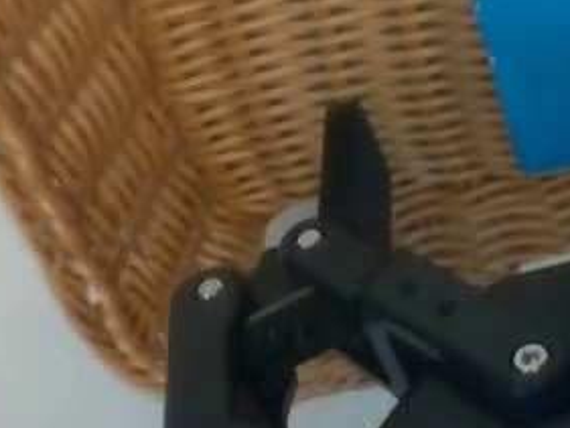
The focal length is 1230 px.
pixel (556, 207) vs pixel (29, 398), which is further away pixel (29, 398)
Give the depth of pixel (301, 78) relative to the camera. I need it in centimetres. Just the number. 35.4
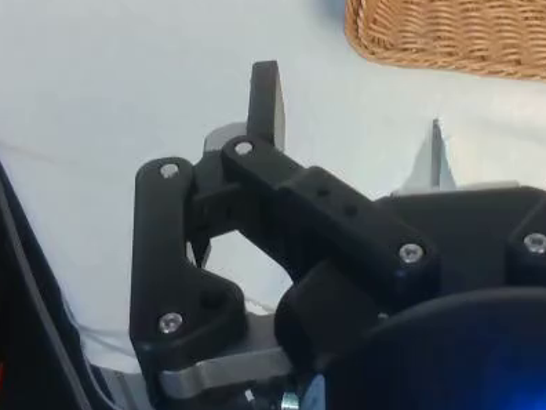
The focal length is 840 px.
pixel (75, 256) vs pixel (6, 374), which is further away pixel (6, 374)
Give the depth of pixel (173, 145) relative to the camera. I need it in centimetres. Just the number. 72.9
